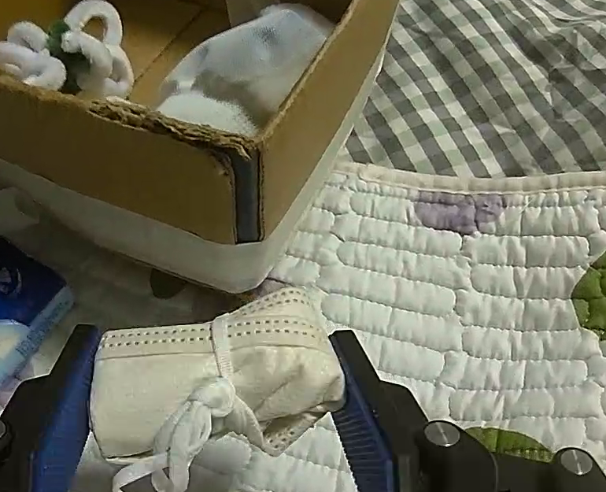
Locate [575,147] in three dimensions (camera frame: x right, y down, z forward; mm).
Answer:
(139, -45, 213)

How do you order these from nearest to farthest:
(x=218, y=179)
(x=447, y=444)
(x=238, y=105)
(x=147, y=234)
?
1. (x=447, y=444)
2. (x=218, y=179)
3. (x=147, y=234)
4. (x=238, y=105)

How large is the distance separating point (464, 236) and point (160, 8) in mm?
236

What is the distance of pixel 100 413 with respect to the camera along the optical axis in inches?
3.64

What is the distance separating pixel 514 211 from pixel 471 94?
0.079 meters

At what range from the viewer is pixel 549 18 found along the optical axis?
0.805 ft

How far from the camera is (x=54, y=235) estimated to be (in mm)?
206

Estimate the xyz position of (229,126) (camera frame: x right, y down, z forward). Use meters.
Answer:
(-0.030, -0.050, 0.198)

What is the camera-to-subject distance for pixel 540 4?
10.05 inches

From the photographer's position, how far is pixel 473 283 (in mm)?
204

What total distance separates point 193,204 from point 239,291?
0.203ft

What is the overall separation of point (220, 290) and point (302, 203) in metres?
0.047

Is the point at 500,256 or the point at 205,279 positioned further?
the point at 500,256

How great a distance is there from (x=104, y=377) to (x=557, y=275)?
0.593ft

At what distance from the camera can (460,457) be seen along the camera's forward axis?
0.073 m

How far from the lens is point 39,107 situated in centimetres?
11.8

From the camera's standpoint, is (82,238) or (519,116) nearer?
(82,238)

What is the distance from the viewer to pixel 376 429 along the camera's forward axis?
0.082 meters

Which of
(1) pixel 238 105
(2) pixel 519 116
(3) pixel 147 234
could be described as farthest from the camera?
(2) pixel 519 116

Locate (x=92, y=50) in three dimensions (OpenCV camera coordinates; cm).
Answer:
(-9.6, -9.2, 19.8)

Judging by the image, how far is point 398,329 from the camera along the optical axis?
0.646 feet

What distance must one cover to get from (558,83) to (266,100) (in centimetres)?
16.3
